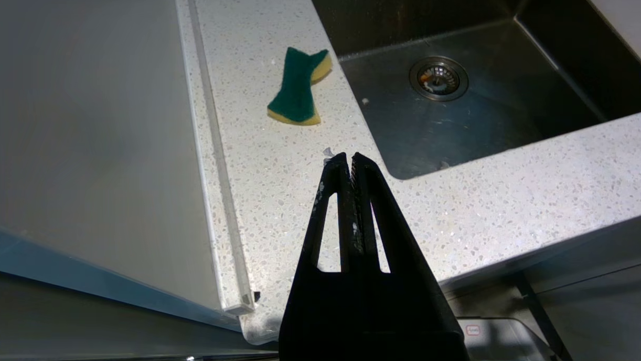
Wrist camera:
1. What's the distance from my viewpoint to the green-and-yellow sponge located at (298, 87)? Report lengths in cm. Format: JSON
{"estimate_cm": 35}
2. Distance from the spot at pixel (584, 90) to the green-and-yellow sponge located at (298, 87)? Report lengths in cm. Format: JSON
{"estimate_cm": 58}
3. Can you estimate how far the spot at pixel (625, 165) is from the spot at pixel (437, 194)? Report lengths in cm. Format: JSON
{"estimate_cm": 19}
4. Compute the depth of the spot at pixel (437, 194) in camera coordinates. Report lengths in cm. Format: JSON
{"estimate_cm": 30}
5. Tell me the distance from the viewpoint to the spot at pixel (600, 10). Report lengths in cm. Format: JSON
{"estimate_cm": 43}
